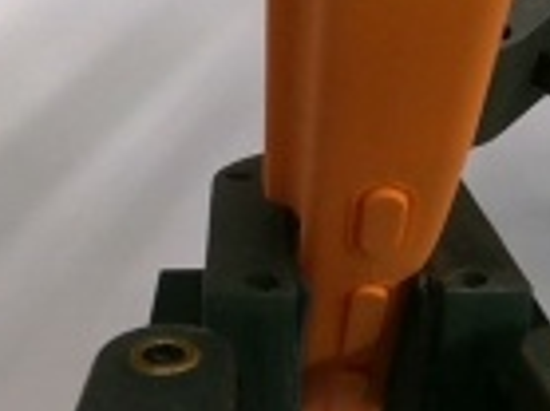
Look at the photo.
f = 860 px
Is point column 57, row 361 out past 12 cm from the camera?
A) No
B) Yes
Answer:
B) Yes
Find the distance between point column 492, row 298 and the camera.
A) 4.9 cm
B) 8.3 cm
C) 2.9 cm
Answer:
B) 8.3 cm
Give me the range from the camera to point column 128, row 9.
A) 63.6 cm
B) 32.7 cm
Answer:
B) 32.7 cm
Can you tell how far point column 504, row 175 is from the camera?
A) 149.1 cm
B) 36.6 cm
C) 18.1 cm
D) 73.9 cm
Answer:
B) 36.6 cm
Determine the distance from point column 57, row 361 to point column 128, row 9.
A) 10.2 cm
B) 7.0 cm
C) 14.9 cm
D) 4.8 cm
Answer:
C) 14.9 cm
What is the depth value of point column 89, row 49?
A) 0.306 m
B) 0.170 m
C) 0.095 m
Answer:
A) 0.306 m
